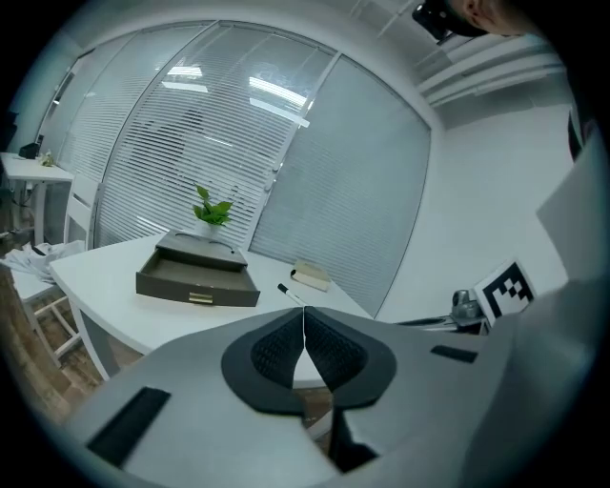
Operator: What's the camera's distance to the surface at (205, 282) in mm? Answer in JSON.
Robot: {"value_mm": 289}
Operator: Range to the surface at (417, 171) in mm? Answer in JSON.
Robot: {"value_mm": 940}
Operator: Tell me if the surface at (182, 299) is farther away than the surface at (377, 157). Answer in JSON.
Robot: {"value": false}
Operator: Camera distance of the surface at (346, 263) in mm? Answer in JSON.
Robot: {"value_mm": 882}
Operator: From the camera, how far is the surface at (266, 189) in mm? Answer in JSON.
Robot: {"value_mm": 669}
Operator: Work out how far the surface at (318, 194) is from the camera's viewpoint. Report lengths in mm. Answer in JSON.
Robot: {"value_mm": 763}
